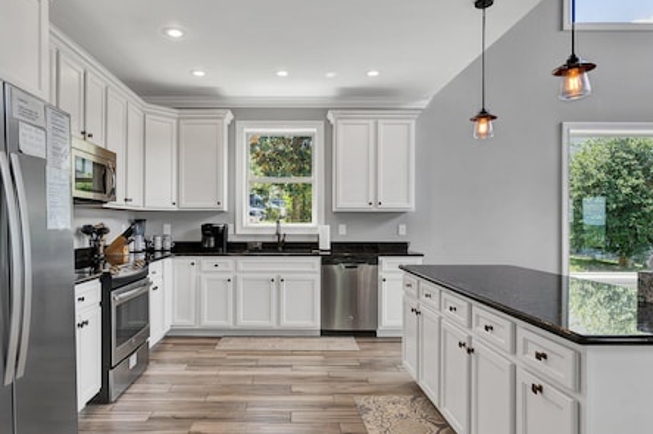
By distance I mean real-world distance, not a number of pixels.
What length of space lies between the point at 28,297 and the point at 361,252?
3.74 meters

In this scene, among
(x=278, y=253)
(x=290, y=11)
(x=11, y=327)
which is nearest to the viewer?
(x=11, y=327)

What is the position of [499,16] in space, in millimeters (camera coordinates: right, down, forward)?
(1156, -1351, 3063)

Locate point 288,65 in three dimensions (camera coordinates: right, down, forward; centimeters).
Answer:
(-35, -138, 395)

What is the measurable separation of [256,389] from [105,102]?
265 centimetres

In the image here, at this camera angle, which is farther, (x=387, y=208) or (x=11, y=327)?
(x=387, y=208)

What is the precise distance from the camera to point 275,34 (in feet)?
10.8

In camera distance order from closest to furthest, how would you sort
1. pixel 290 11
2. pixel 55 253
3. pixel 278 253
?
1. pixel 55 253
2. pixel 290 11
3. pixel 278 253

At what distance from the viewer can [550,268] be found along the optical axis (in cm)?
540

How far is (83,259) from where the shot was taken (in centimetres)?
357

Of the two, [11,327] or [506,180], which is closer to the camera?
[11,327]

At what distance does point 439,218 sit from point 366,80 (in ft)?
6.25

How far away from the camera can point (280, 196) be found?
5258mm

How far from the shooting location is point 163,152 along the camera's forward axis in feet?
15.2

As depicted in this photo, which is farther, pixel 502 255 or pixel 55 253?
pixel 502 255

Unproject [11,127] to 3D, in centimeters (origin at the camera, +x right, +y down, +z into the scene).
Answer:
(-122, -35, 158)

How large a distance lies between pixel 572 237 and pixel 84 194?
5338 millimetres

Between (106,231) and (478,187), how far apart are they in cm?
413

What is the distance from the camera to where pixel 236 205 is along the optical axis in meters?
5.13

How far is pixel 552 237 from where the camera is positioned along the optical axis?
213 inches

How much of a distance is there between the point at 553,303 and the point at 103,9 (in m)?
3.10

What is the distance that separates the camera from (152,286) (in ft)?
12.3

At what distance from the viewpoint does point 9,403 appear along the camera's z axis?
61.3 inches
